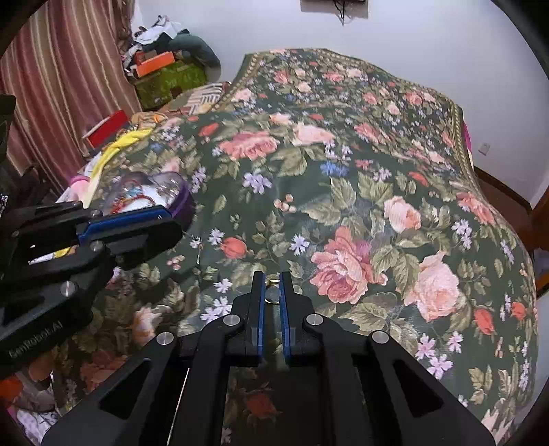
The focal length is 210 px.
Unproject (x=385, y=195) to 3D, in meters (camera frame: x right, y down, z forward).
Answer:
(0.098, -0.026, 0.154)

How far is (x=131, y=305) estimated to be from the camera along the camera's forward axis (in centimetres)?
14.5

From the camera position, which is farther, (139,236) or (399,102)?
(399,102)

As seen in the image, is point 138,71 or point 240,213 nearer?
point 240,213

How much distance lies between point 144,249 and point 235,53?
5.647 feet

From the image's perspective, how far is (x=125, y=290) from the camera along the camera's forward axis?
0.505ft

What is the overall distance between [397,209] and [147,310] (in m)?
0.217

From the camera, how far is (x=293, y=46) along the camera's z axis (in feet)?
3.367

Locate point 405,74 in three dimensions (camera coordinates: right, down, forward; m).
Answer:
(0.858, -0.949, 0.848)

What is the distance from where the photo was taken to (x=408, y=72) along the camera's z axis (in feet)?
2.681

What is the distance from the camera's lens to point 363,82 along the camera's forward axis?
18.76 inches

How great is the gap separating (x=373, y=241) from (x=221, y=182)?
0.145 meters

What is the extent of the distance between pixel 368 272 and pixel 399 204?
0.065m

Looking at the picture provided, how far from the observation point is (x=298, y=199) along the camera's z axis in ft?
0.566

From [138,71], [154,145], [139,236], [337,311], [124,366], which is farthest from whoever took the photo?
[138,71]

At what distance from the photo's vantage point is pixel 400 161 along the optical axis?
0.198 meters

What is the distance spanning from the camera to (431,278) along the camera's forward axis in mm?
106

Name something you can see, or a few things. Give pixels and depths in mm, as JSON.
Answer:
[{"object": "tray", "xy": [183, 202], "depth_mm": 174}, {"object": "bed", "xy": [343, 172], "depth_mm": 178}]
